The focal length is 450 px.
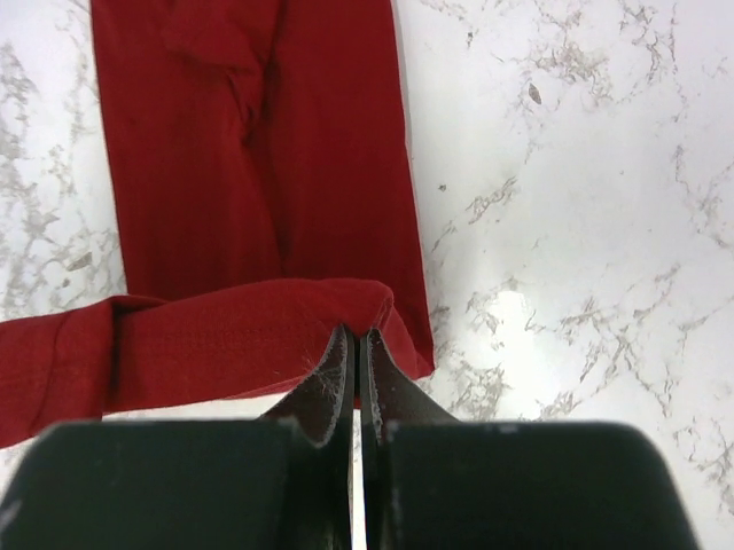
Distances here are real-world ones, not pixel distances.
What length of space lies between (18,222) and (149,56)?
0.583ft

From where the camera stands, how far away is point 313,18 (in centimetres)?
29.5

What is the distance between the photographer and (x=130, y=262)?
0.330m

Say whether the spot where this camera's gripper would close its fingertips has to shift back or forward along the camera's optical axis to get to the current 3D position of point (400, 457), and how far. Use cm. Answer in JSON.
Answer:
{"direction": "back", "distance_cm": 11.5}

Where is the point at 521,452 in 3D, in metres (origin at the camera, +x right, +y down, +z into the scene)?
(0.011, 0.013, 0.032)

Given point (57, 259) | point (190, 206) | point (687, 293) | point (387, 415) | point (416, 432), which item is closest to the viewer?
point (416, 432)

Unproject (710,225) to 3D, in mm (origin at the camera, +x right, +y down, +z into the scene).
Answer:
(206, -30, 264)

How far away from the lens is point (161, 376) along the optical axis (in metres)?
0.163

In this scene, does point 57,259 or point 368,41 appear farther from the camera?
point 57,259

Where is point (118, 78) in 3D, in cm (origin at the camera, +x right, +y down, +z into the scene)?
(-17.9, -14.4, 32.3)

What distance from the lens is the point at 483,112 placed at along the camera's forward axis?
287 mm

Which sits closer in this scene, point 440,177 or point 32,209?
point 440,177

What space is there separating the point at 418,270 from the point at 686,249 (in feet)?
0.530

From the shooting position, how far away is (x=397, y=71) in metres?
0.289

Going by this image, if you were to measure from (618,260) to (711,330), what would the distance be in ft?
0.221

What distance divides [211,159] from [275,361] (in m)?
0.197

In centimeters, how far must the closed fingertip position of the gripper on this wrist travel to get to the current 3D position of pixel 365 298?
1.4

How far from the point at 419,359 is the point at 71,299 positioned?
279 millimetres

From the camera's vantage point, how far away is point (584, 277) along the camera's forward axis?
0.279 metres

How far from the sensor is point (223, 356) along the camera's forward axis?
161 millimetres

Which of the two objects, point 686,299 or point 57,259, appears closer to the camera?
point 686,299

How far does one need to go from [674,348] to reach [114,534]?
12.53 inches

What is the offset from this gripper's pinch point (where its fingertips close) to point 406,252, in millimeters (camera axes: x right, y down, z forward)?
(29, -36, 139)

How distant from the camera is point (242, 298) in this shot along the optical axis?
16.4 centimetres

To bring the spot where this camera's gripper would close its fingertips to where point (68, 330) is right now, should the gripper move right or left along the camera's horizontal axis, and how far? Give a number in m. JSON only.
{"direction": "left", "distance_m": 0.105}

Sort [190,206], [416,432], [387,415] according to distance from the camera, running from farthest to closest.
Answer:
[190,206]
[387,415]
[416,432]

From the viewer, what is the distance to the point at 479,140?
0.288 meters
